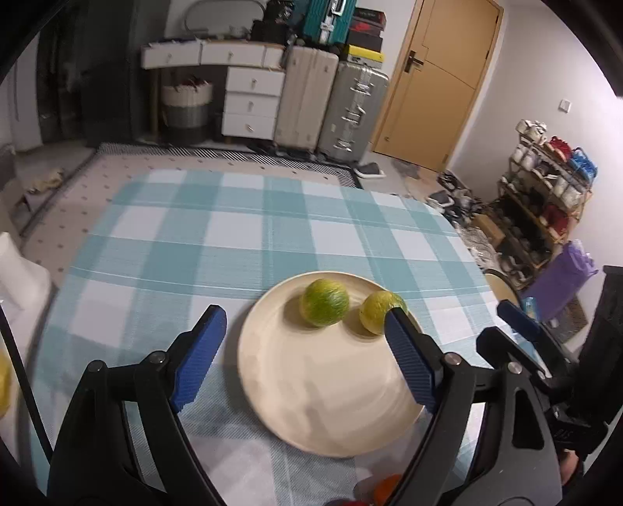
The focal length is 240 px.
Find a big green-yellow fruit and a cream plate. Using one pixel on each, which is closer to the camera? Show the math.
Big green-yellow fruit: pixel (325, 303), depth ≈ 23.9 cm
Cream plate: pixel (329, 389), depth ≈ 21.4 cm
Comparison: 21.4 < 23.9
Closer to the camera: cream plate
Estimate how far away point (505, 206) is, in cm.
143.9
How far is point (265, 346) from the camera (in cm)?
23.1
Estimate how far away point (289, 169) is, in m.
1.575
